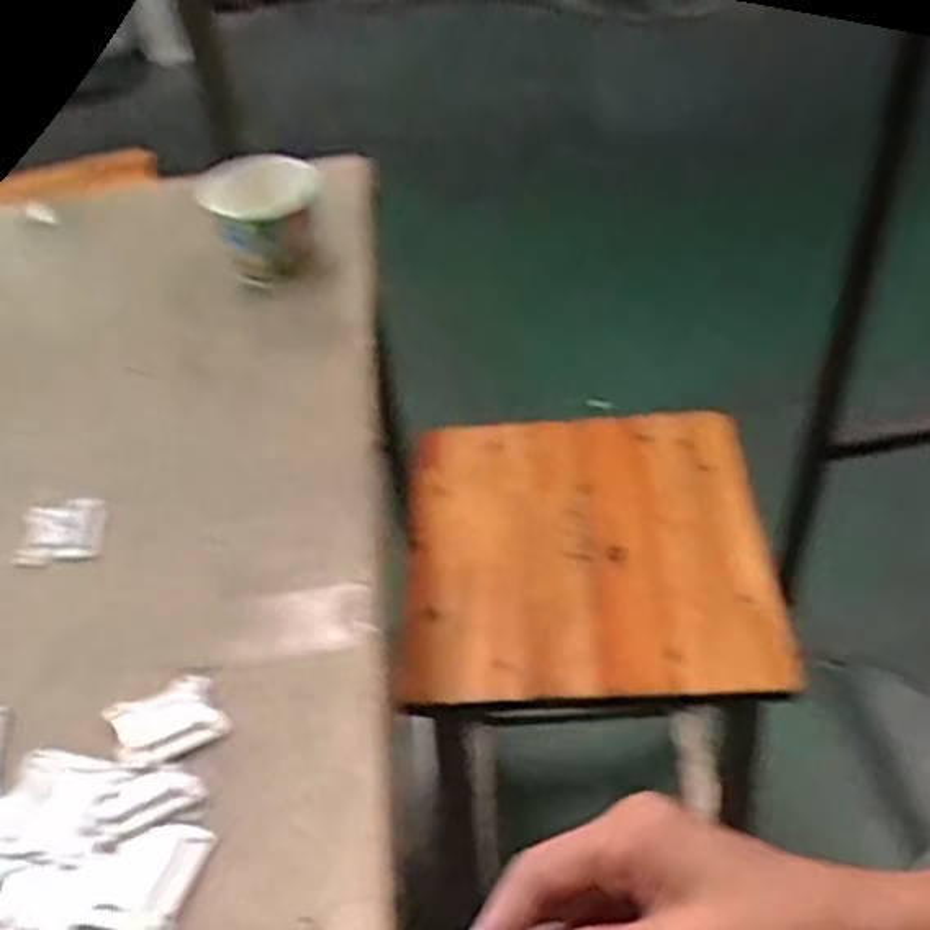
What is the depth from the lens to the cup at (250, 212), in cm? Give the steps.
Edges: (259, 153), (259, 286)
True span across the view ≈ 11.0 cm
Span in the image = 286 - 153 = 133 px
Focal length ≈ 960 px
Depth = focal length × true span / span in the image = 960 × 11.0 / 133 = 79.4 cm
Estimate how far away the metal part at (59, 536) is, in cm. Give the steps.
Edges: (14, 551), (103, 539)
True span across the view ≈ 6.0 cm
Span in the image = √((103 - 14)² + (551 - 539)²) = 90 px
Depth = focal length × true span / span in the image = 960 × 6.0 / 90 = 64.0 cm
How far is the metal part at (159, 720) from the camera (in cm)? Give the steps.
Edges: (116, 754), (224, 710)
True span across the view ≈ 6.4 cm
Span in the image = √((224 - 116)² + (754 - 710)²) = 117 px
Depth = focal length × true span / span in the image = 960 × 6.4 / 117 = 52.5 cm
